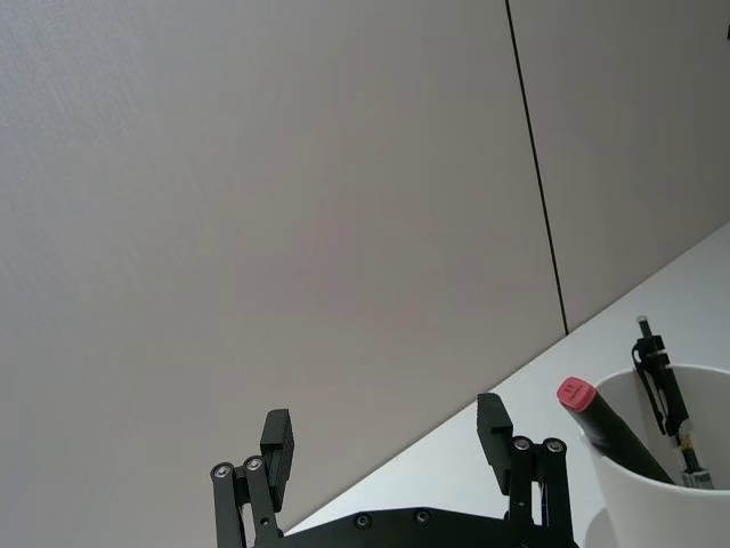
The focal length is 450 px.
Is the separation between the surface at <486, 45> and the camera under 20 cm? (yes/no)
No
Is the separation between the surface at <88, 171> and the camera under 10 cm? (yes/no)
No
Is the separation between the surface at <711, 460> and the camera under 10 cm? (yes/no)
No
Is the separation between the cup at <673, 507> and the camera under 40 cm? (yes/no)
Yes
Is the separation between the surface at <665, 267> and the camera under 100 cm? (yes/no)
Yes
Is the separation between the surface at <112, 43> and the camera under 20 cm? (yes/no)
No
